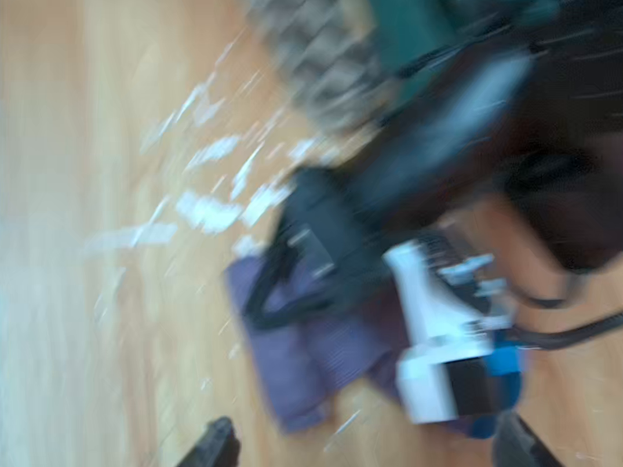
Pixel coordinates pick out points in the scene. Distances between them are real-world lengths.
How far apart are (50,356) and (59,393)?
1.9 centimetres

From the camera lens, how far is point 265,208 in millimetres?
288

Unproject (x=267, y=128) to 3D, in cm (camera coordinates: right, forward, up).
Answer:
(-3.1, 30.6, 7.6)

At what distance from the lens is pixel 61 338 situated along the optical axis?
0.237 metres

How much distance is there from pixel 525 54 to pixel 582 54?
0.081ft

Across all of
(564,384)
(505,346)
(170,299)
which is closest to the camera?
(505,346)

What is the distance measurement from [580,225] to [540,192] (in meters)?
0.027

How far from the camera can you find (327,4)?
0.347m

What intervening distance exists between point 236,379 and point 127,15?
25.2cm

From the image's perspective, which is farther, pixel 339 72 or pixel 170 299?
pixel 339 72

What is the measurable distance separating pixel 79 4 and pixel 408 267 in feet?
0.938

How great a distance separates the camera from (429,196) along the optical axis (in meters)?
0.176

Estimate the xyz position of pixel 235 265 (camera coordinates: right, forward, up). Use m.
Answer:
(-0.047, 0.265, -0.018)

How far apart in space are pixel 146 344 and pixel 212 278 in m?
0.049

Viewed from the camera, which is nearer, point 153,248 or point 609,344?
point 153,248

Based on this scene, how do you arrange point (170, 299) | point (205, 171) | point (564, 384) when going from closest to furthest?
point (170, 299)
point (205, 171)
point (564, 384)

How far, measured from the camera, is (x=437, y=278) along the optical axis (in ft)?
0.614

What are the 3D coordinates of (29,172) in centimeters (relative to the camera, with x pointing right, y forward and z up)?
(-16.2, 25.5, 3.4)

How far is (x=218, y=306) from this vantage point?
0.261 meters

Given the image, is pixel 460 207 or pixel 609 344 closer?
pixel 460 207

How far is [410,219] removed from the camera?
0.602ft

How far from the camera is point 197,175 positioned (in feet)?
0.923

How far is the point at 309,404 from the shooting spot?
23.7 centimetres
